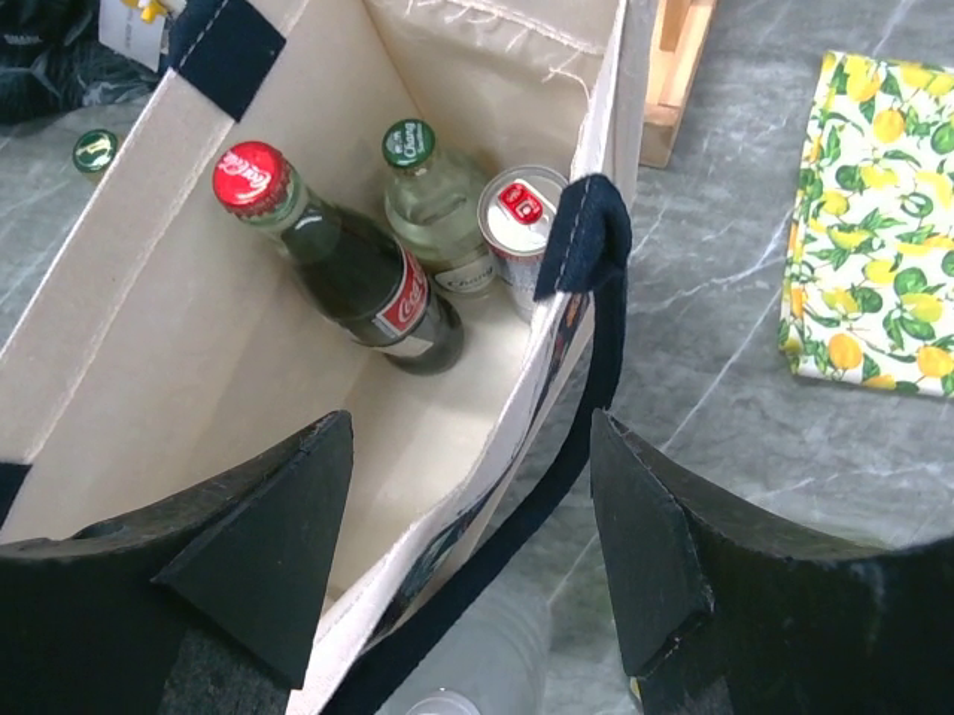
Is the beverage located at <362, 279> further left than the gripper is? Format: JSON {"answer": true}
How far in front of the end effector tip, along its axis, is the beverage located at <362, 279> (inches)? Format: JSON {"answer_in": 4.8}
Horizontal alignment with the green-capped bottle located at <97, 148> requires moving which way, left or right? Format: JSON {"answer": "left"}
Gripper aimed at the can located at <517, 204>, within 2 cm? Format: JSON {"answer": false}
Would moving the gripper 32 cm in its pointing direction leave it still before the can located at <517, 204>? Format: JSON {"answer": false}
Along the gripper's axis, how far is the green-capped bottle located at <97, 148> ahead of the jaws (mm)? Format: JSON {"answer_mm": 184}
